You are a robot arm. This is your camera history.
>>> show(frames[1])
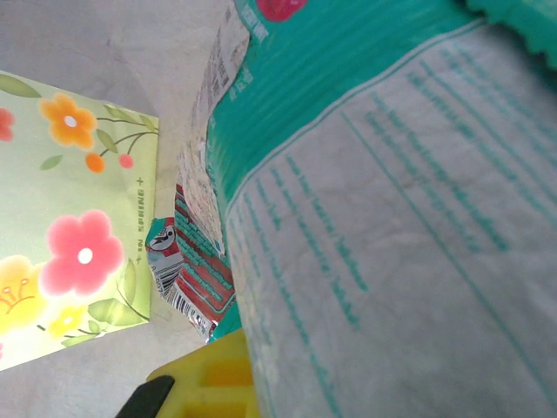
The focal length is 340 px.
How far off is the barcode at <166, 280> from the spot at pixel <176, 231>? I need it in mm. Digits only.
17
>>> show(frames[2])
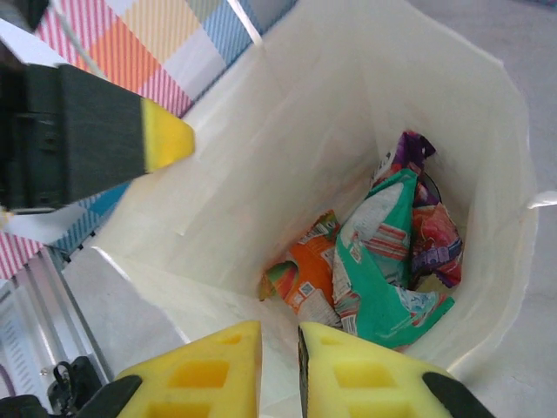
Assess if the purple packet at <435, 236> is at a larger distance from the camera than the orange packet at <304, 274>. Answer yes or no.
No.
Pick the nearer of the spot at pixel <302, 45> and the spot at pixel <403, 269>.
spot at pixel <302, 45>
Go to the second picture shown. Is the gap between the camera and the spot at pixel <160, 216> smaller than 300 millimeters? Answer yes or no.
Yes.
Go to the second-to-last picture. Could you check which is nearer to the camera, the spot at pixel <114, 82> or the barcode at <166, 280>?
barcode at <166, 280>
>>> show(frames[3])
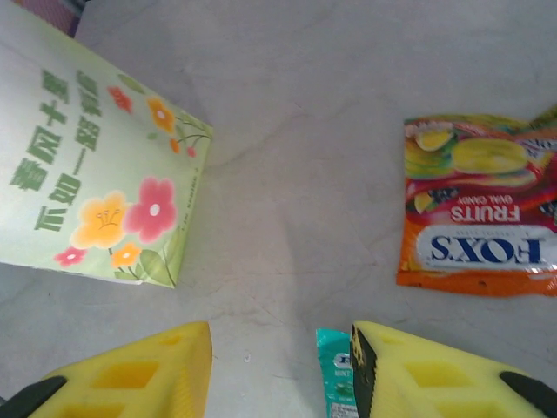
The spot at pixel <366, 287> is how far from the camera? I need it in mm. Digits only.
315
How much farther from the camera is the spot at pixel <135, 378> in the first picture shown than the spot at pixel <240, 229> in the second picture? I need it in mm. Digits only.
72
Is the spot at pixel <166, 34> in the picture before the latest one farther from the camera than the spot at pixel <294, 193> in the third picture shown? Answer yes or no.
Yes.
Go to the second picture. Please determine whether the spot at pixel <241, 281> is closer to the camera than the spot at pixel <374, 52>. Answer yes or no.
No.
